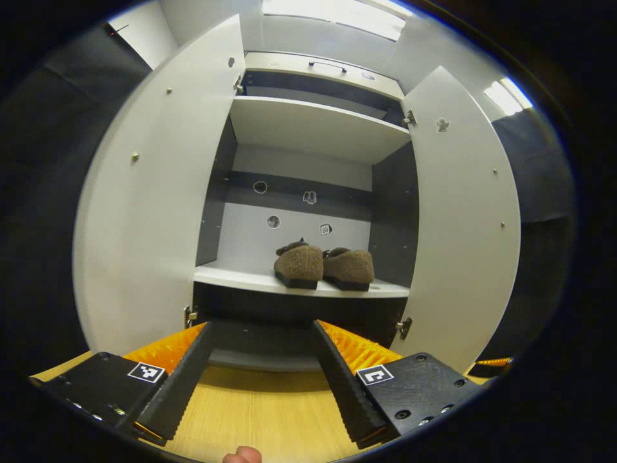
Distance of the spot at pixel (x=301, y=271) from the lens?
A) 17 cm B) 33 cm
B)

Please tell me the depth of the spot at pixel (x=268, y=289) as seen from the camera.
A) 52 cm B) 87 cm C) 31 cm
C)

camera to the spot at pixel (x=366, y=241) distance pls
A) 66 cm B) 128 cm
A)

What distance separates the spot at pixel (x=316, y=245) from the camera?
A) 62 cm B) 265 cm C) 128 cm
A)

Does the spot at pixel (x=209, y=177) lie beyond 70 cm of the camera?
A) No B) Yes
A)

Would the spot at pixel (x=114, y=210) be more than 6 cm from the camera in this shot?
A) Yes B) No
A)

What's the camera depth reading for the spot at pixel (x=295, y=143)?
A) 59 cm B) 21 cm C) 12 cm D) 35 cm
A)

